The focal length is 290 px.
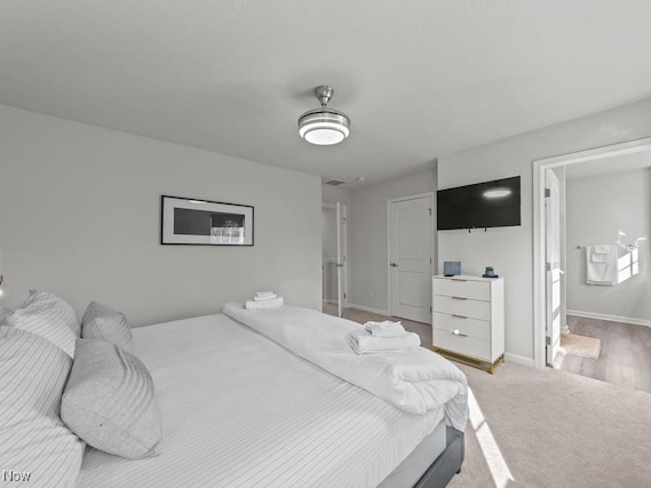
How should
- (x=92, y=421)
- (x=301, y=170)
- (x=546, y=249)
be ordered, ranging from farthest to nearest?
1. (x=301, y=170)
2. (x=546, y=249)
3. (x=92, y=421)

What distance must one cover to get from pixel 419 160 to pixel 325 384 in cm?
335

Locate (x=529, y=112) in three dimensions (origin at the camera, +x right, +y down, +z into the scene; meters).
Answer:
(1.80, -1.16, 2.49)

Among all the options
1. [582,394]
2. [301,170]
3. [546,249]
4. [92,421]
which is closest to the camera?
[92,421]

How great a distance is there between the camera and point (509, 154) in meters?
3.06

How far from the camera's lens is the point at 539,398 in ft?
7.48

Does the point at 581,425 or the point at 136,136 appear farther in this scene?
the point at 136,136

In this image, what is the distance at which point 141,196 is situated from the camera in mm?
3055

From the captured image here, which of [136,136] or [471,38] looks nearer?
[471,38]

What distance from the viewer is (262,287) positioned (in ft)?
12.9

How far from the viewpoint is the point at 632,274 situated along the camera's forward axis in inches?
174

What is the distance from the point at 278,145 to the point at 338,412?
9.53 feet

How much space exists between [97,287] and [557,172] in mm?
5370

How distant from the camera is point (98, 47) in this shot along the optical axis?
5.75 ft

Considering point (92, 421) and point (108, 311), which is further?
point (108, 311)

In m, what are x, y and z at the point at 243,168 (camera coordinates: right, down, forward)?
(-1.07, -0.99, 3.80)

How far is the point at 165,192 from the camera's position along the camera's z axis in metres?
3.21

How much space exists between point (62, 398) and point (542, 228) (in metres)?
3.61

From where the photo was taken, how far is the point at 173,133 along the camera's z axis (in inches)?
118

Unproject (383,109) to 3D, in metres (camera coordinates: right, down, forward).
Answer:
(0.51, -1.16, 2.46)

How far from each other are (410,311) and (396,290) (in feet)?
1.36

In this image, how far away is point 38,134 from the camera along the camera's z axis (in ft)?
8.43

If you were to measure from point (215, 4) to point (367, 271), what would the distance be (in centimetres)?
463
